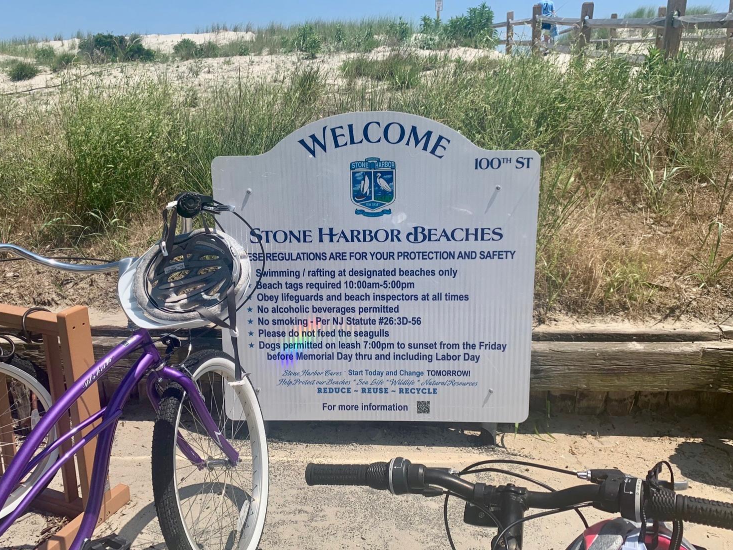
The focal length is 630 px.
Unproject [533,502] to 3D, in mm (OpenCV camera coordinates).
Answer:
(340, 462, 1285)

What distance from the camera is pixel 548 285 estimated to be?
3.75 metres

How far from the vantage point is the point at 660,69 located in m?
5.73

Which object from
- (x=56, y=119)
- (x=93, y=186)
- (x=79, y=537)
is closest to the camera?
(x=79, y=537)

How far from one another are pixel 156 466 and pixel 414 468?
1.04m

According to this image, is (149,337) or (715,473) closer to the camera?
(149,337)

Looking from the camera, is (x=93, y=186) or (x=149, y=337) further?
(x=93, y=186)

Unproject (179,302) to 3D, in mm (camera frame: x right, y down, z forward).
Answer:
(-596, 87, 1986)

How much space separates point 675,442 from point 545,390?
719 millimetres

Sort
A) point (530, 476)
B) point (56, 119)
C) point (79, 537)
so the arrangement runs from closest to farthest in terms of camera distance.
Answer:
point (79, 537) < point (530, 476) < point (56, 119)

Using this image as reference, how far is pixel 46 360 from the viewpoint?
2.54 metres

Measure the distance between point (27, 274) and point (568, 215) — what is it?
371cm

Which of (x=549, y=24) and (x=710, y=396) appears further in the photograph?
(x=549, y=24)

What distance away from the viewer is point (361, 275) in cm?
313

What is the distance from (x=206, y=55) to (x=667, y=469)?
18887 mm

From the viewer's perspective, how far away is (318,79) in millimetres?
7137

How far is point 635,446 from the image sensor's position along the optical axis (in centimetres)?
336

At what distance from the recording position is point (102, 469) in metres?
2.12

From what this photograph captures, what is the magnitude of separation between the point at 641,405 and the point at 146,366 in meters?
2.76

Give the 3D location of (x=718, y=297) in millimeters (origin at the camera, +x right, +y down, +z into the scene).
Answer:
(2014, 130, 3642)

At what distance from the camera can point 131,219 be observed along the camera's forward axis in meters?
4.76

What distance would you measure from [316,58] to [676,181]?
1025 cm

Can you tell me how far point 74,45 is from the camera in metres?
27.8
